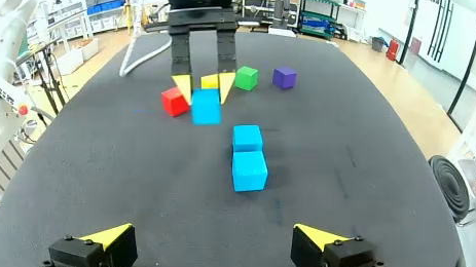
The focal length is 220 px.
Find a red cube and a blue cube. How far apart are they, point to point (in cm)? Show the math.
Red cube: at (175, 103), depth ≈ 29.9 cm
Blue cube: at (250, 168), depth ≈ 20.8 cm
Difference in the image plane ≈ 12.6 cm
Depth difference = 29.9 − 20.8 = 9.1 cm
Straight-line distance = √(difference in the image plane² + depth difference²) = √(12.6² + 9.1²) = 15.5 cm
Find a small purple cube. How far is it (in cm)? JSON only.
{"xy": [284, 77], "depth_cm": 35.6}
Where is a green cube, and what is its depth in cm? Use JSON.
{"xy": [248, 76], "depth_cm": 34.8}
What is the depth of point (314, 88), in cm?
38.0
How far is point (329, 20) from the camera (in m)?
3.165
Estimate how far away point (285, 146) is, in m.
0.272
